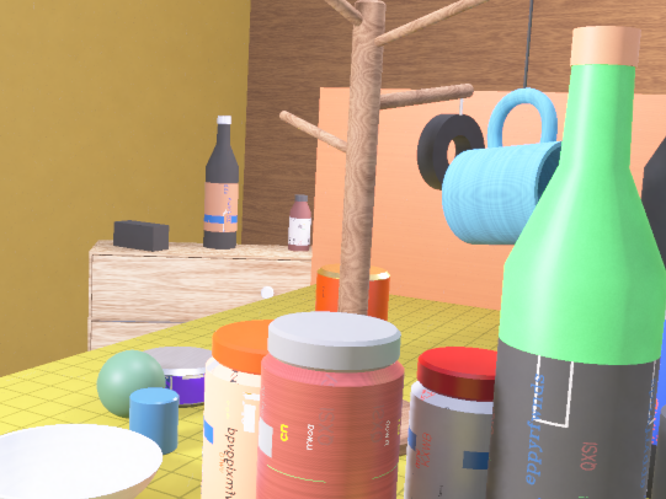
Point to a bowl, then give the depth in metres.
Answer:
(60, 472), 0.567 metres

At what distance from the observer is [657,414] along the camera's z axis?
59.2 cm

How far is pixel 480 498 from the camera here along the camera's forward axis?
457 millimetres

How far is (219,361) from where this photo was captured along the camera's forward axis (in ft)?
1.57

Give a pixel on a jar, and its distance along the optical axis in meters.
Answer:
(329, 424), 0.384 meters

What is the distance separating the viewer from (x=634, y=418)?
1.268 feet

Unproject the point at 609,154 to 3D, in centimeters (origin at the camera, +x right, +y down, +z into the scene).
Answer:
(12.7, -4.4, 38.7)

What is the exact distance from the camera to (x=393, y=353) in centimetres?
39.9

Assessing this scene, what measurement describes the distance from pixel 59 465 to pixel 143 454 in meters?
0.06

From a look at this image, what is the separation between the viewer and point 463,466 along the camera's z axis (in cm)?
45.5

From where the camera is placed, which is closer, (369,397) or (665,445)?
(369,397)

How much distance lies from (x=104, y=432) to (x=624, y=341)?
1.215 ft

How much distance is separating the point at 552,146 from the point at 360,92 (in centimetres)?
18.9

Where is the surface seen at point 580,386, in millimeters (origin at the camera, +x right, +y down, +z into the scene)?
(111, 62, 380)

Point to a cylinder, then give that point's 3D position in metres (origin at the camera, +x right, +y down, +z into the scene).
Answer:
[155,417], at (-0.131, 0.125, 0.614)

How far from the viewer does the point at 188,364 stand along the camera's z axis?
739mm

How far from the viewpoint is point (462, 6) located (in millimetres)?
577

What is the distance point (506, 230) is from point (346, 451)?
0.21 metres
